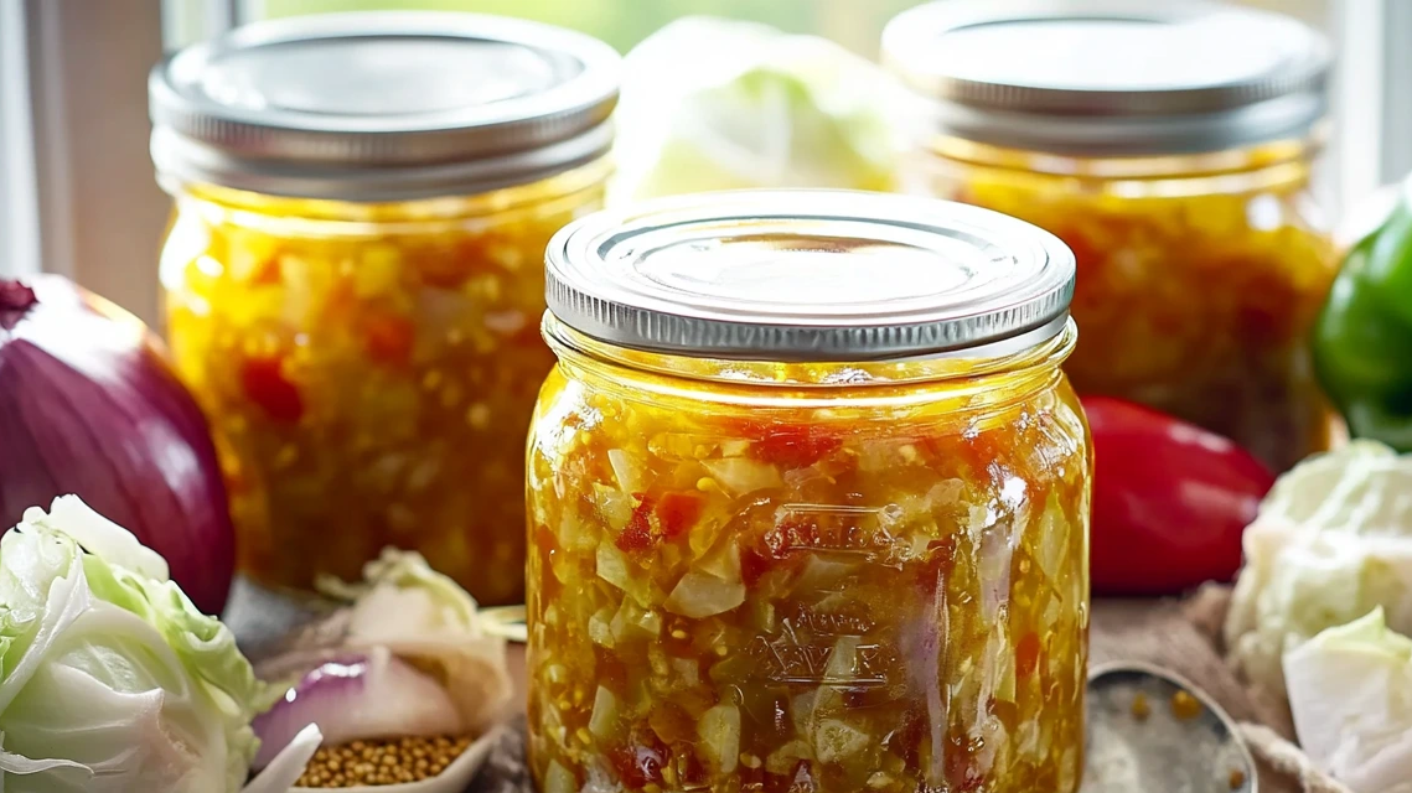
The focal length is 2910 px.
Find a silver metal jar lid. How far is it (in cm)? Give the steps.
Pixel: (806, 275)
Edges: (552, 275), (1071, 280)
Size in pixels = sqrt((1071 - 552)^2 + (280 - 275)^2) = 519 px
Real size ≈ 8.6 cm
Depth = focal length * real size / size in pixels = 2910 * 8.6 / 519 = 48.2 cm
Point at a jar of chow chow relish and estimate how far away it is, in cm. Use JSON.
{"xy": [806, 549], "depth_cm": 45.9}
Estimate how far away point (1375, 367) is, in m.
0.615
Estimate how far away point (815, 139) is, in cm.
65.6
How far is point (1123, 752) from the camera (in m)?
0.540
